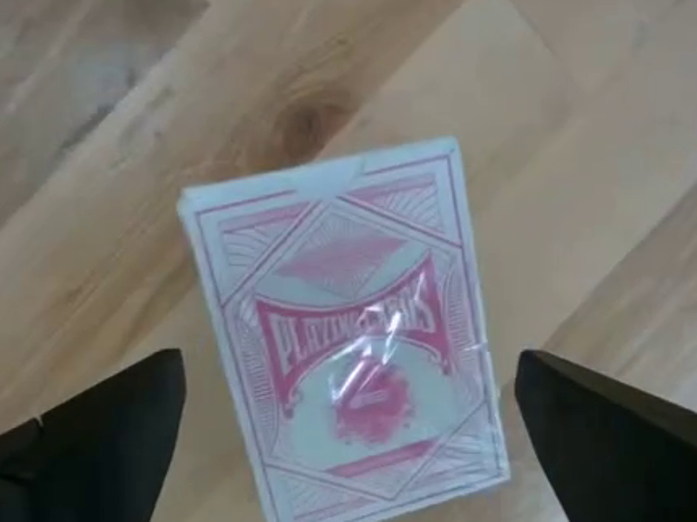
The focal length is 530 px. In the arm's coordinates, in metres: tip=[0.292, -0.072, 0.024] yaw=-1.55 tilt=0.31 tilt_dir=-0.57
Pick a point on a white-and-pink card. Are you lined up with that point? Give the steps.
White-and-pink card: pixel (333, 240)
Going straight down, the gripper lands at: (341, 360)
Gap right in the picture: about -0.002 m
Gap up in the picture: about 0.028 m
Picture right, in the arm's axes = (cos(yaw), sin(yaw)) = (cos(-1.55), sin(-1.55)) = (0.021, -1.000)
Picture up, in the arm's axes = (-sin(yaw), cos(yaw)) = (1.000, 0.021)
Move = gap right * picture right + gap up * picture up = -0.002 * (0.021, -1.000) + 0.028 * (1.000, 0.021) = (0.028, 0.003) m
Goal = tip + move = (0.292, -0.072) + (0.028, 0.003) = (0.320, -0.069) m
Length of the move = sqrt(0.028^2 + 0.003^2) = 0.028 m
Lined up (within 0.02 m)? 0.028 >= 0.02, so no
